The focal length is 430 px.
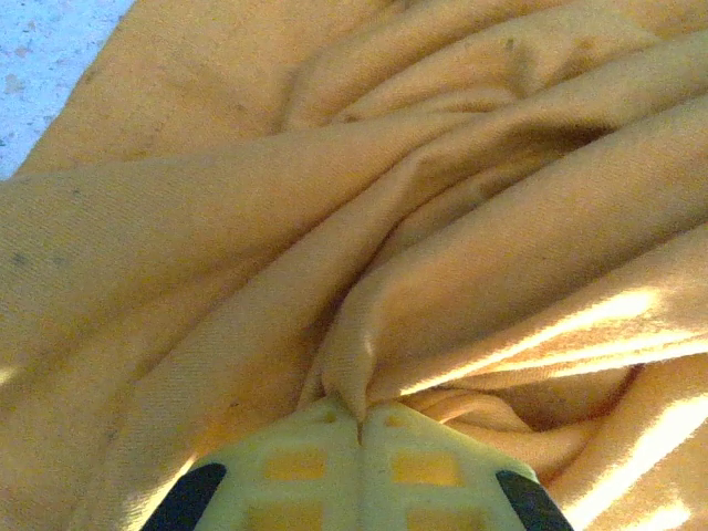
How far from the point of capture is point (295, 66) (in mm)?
117

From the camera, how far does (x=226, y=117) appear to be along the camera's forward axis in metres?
0.11

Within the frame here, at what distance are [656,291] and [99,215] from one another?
0.318ft

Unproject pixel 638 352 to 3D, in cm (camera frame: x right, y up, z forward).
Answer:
(5.3, -1.6, 8.0)

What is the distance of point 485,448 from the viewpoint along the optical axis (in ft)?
0.23

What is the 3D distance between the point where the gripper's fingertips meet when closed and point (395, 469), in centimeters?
3.1

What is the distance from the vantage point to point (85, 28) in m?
0.10

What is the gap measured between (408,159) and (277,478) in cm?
6.2

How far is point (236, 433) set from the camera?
0.296ft

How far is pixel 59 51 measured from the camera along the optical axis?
104 mm

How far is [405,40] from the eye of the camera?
0.10 meters

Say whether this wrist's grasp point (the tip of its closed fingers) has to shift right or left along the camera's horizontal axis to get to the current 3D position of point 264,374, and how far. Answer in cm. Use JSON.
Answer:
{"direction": "left", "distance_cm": 2.0}

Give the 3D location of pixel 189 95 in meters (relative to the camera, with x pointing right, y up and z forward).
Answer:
(-0.043, 0.044, 0.111)

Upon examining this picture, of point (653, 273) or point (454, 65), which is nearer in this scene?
point (653, 273)

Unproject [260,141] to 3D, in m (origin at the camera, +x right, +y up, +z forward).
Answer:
(-0.019, 0.025, 0.086)

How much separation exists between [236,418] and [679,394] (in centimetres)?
9.1

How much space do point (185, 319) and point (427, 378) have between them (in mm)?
50

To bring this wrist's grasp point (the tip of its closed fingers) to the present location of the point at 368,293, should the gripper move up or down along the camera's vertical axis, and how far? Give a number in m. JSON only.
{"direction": "up", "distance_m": 0.029}

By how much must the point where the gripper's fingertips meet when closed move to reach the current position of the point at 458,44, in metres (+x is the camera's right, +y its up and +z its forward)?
(0.022, 0.083, 0.002)

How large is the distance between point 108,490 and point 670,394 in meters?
0.11

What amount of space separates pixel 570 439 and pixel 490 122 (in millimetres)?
68

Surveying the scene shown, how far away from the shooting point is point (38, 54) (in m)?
0.10

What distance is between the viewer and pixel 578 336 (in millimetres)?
78
